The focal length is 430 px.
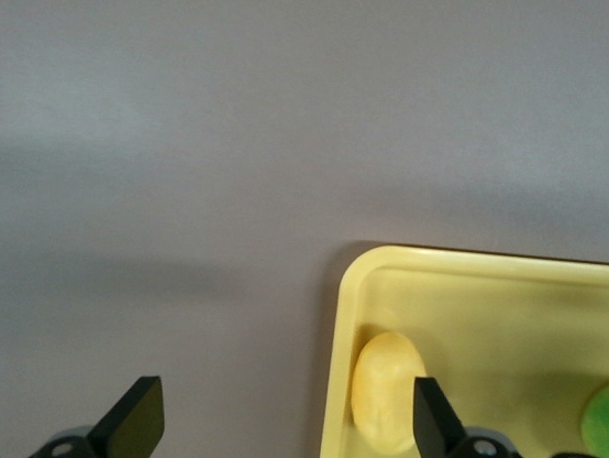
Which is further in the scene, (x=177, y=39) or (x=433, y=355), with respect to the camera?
(x=433, y=355)

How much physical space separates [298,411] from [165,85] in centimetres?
28.4

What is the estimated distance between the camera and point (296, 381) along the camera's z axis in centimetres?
35.8

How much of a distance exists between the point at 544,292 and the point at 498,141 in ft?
0.425

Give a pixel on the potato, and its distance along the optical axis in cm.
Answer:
(388, 391), 30.4 cm

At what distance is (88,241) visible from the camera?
1.117ft

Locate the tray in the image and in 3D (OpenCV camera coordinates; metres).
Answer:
(489, 304), at (0.152, 0.062, 0.344)

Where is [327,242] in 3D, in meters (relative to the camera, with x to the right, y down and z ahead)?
(0.018, 0.011, 0.338)

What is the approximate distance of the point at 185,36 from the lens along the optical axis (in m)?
0.315

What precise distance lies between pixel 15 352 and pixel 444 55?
1.370ft

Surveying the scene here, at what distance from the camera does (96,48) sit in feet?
1.041

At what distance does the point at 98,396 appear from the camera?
36.2 cm

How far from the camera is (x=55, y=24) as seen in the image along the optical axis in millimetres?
315

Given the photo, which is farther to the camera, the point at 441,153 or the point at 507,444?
the point at 441,153

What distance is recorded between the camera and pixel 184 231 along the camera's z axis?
1.109ft

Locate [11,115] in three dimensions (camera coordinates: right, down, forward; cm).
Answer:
(-22.0, -8.5, 32.6)

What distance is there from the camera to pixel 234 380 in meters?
0.359

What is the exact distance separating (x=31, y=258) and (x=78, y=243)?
41 millimetres

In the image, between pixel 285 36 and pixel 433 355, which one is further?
pixel 433 355
